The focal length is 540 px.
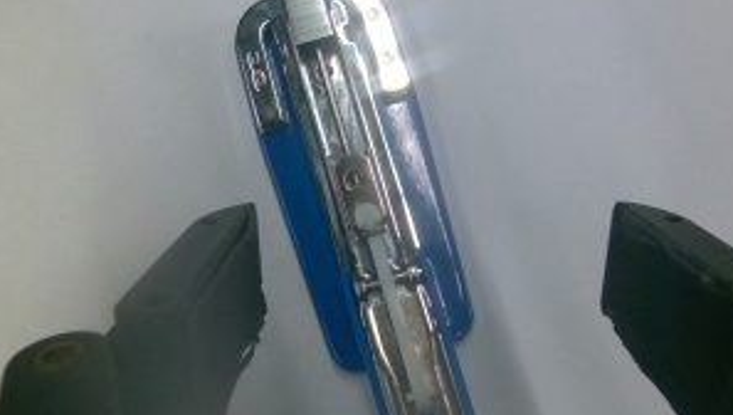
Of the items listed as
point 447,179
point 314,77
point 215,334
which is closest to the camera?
point 215,334

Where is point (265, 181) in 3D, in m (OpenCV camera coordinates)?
(-0.035, -0.009, 0.191)

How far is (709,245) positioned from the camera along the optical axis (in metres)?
0.079

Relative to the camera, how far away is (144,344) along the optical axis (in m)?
0.069

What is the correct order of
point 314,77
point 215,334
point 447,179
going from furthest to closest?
1. point 447,179
2. point 314,77
3. point 215,334

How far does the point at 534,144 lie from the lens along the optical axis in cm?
18.7

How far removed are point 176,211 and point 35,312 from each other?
58mm

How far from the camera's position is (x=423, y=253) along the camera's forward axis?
0.566ft

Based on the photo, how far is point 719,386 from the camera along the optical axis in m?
0.070

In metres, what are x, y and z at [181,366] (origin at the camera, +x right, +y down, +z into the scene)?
(-0.024, 0.020, 0.070)

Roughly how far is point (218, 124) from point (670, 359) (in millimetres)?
162

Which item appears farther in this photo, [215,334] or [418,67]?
[418,67]

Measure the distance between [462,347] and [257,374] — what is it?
0.224ft

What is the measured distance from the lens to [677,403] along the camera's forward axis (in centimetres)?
7.9

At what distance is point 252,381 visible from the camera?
0.179 m

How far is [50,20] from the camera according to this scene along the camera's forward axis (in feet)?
0.681

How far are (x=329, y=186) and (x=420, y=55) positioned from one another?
0.067m

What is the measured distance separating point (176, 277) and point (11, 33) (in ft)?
0.618

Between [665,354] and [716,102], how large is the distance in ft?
0.471

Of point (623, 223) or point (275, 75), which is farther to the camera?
point (275, 75)

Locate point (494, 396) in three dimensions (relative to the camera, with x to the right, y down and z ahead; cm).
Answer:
(4.2, 6.1, 17.3)

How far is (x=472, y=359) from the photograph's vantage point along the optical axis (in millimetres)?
176

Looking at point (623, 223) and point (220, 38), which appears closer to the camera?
point (623, 223)
